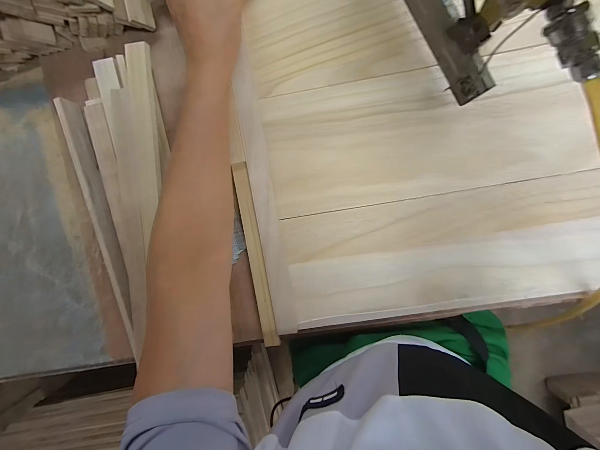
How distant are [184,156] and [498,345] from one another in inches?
20.21

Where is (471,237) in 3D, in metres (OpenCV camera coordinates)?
(0.219, 0.016, 0.327)

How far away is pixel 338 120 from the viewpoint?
0.320 m

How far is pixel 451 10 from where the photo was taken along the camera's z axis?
0.242 m

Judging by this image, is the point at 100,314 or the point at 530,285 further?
the point at 100,314

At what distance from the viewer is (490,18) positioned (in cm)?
21.2

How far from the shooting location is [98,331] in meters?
0.375

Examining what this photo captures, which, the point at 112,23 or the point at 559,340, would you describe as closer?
the point at 112,23

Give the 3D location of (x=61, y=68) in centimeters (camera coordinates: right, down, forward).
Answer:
(-31.2, -20.5, 33.5)

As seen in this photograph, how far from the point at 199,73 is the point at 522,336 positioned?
4.606 feet

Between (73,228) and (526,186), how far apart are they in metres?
0.598

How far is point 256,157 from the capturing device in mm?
317

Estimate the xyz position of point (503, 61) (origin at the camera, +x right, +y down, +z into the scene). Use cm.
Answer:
(23.6, -19.0, 29.7)

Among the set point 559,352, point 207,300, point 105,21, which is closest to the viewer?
point 207,300

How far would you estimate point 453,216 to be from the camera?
1.058 ft

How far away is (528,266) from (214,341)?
1.266ft

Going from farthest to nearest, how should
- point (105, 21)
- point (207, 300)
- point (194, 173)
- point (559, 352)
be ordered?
1. point (559, 352)
2. point (105, 21)
3. point (194, 173)
4. point (207, 300)

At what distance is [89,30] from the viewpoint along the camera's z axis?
0.309 m

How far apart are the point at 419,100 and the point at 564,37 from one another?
13.2 centimetres

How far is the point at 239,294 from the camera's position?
35.5 centimetres

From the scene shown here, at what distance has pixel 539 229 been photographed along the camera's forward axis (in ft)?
1.058

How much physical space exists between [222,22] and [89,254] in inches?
13.41

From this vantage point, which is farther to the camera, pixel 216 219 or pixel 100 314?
pixel 100 314
